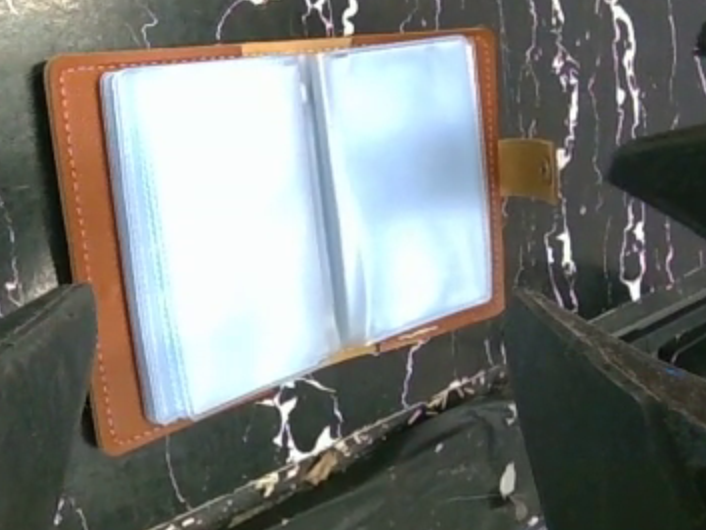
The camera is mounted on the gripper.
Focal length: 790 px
* **the surface at x=605, y=95 camera distance:** 0.362 meters
* **depth of the surface at x=483, y=169:** 0.273 meters
* **the surface at x=483, y=169–the surface at x=313, y=349 distance:** 0.088 meters
* **the surface at x=313, y=349 camera depth:** 0.242 meters
